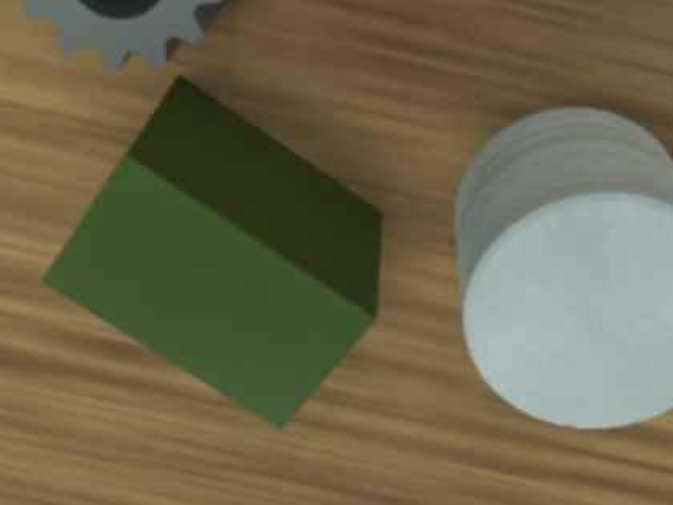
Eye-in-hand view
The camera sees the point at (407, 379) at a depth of 21 cm.
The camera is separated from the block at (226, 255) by 16 cm.
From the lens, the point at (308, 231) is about 17 cm away.
